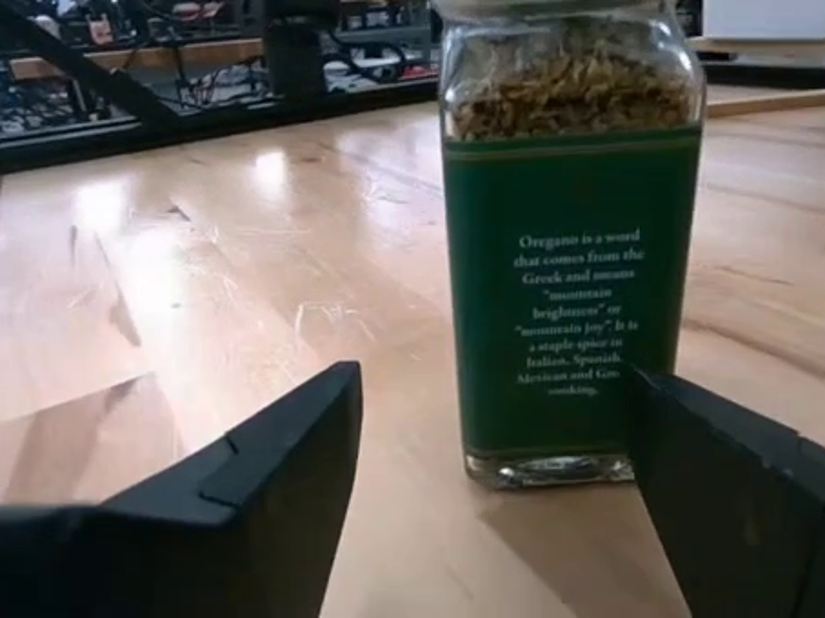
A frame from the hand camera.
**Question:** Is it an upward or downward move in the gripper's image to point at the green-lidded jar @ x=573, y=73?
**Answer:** Up

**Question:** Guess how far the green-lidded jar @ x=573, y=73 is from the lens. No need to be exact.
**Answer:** 91 millimeters

